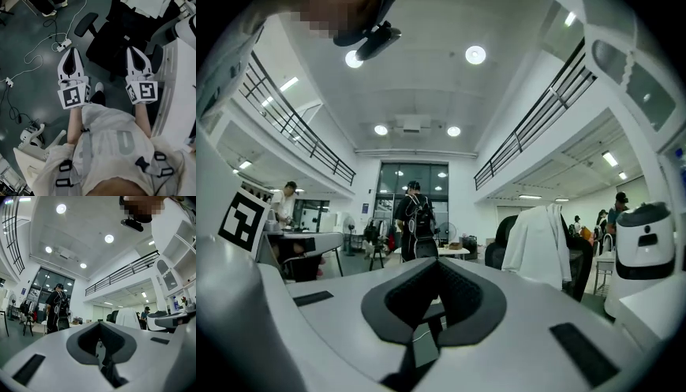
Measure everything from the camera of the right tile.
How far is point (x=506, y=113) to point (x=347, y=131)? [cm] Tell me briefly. The segment joining point (x=506, y=113) and point (x=347, y=131) has a length of 612.4 cm.
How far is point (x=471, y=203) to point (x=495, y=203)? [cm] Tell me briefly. The segment joining point (x=471, y=203) and point (x=495, y=203) has a length of 118.9 cm.
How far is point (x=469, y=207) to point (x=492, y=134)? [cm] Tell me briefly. The segment joining point (x=469, y=207) and point (x=492, y=134) has a length of 323.5 cm.
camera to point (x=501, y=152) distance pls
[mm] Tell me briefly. The z-distance from the camera to point (x=501, y=152) is 3659 mm.
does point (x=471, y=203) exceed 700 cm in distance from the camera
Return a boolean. False
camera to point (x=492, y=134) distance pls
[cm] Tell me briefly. The distance between the lens and point (x=492, y=134) is 419.3 cm.
